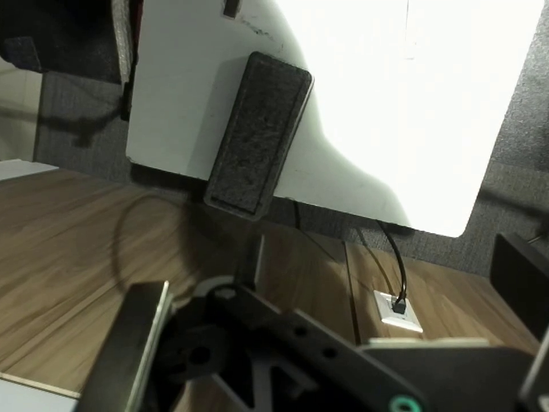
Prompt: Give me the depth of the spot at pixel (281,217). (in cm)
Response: 132.0

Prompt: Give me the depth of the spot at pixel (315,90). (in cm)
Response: 34.4

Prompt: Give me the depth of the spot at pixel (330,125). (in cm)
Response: 34.8

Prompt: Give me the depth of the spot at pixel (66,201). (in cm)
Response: 109.2

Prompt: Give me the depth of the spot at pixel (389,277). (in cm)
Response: 109.2

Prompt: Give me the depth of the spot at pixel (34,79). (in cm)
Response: 132.7

